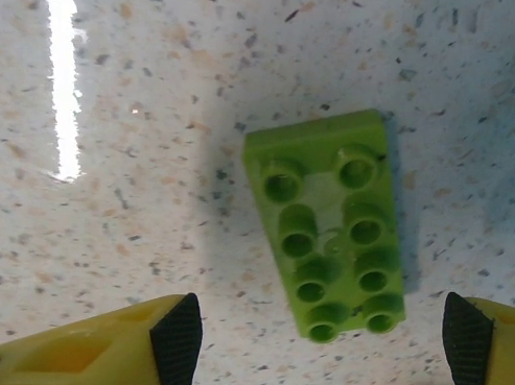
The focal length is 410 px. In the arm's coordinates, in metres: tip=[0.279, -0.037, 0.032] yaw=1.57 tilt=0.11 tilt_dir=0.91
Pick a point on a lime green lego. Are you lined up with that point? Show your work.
Lime green lego: at (320, 173)
Spot straight below the gripper: (318, 284)
Error right in the picture ≈ 0.001 m
Error up in the picture ≈ 0.030 m
Picture right, in the arm's axes = (cos(yaw), sin(yaw)) = (cos(1.57), sin(1.57)) = (0.001, 1.000)
Picture up, in the arm's axes = (-sin(yaw), cos(yaw)) = (-1.000, 0.001)
Move = error right * picture right + error up * picture up = 0.001 * (0.001, 1.000) + 0.030 * (-1.000, 0.001) = (-0.030, 0.001) m
Goal = tip + move = (0.279, -0.037) + (-0.030, 0.001) = (0.249, -0.036) m
Length of the move = sqrt((-0.030)^2 + 0.001^2) = 0.030 m
Lined up (within 0.02 m)? 0.030 >= 0.02, so no
